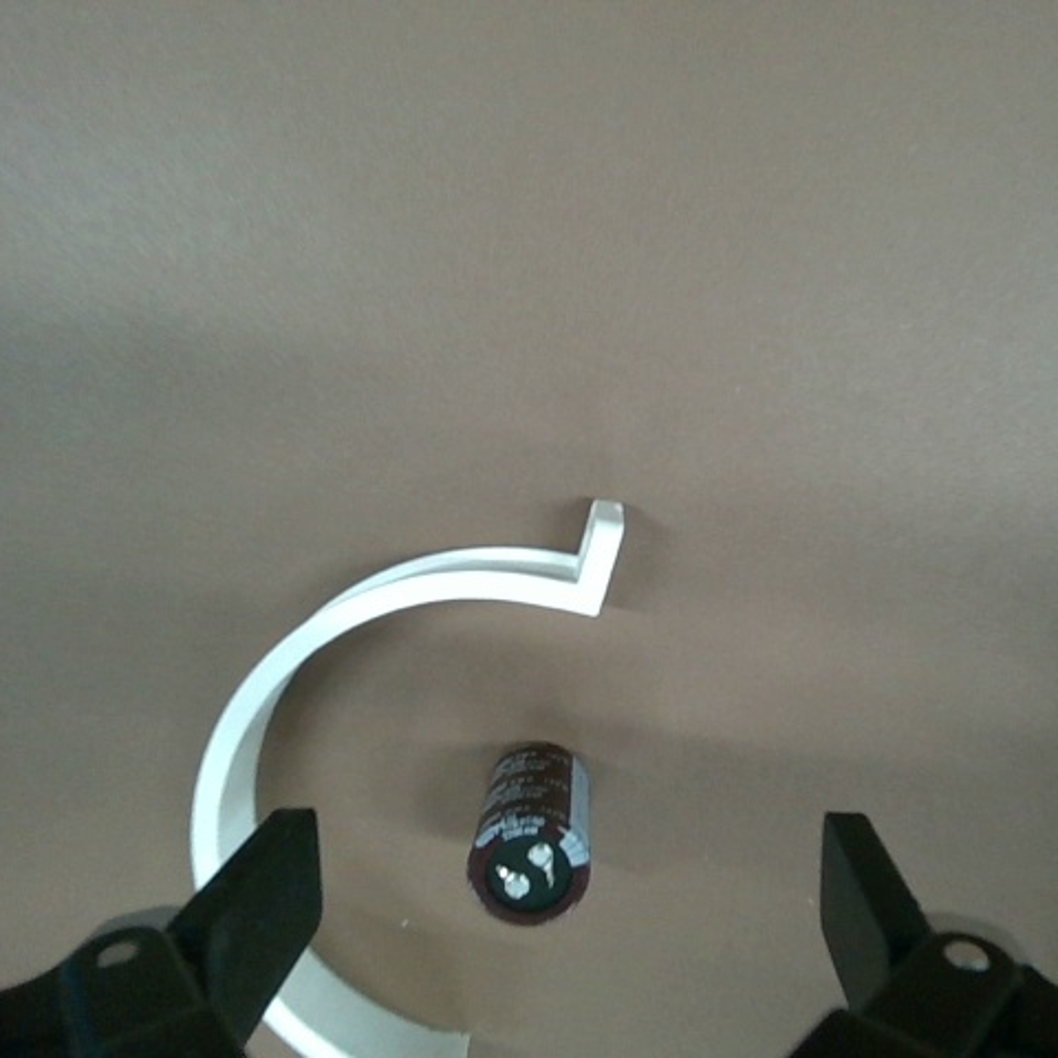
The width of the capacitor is 27mm.
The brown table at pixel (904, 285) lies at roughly 226mm from the camera.
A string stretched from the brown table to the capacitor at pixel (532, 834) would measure 169mm.
